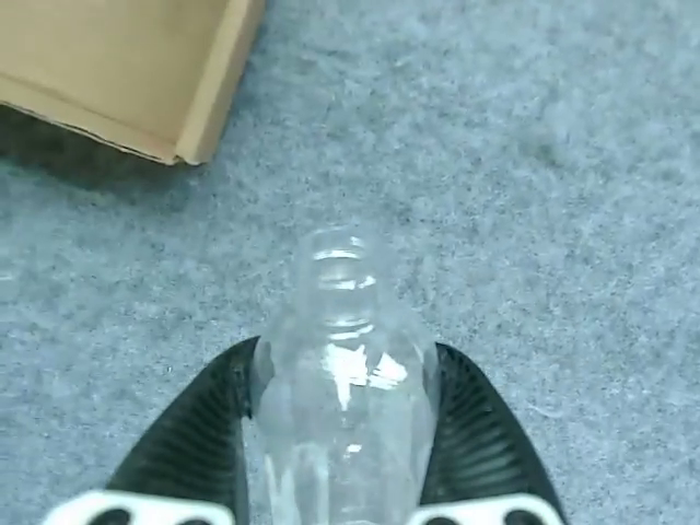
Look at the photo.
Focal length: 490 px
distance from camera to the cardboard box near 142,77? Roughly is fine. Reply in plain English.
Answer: Seen from the camera, the cardboard box near 142,77 lies at a depth of 18 centimetres.
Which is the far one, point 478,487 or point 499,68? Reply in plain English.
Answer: Of point 478,487 and point 499,68, the one with the larger depth is point 499,68.
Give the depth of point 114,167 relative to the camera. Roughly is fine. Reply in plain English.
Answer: In this image, the depth of point 114,167 is roughly 19 centimetres.
